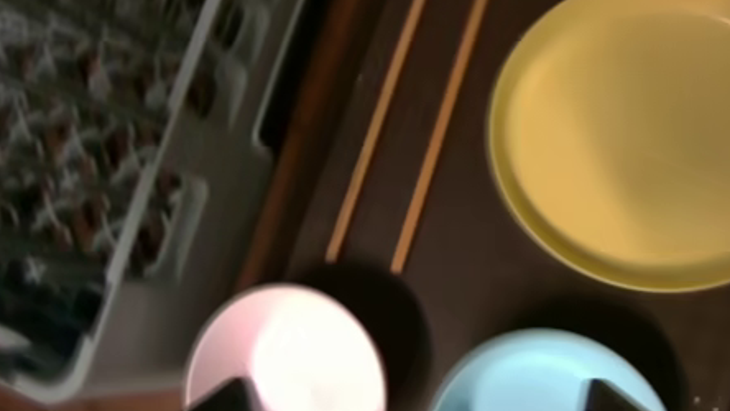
[request] Tell me which of the surface at (76,132) and the surface at (709,406) is more distant from the lens.
[reply] the surface at (76,132)
[request] does the surface at (41,173) exceed 30 centimeters in distance from the camera
(Y/N)
[reply] Y
[request] Distance of the surface at (41,173) relative to the surface at (467,12)?
[reply] 33.0 centimeters
[request] For this image, determine the depth of the surface at (727,378).
[reply] 26.7 centimeters
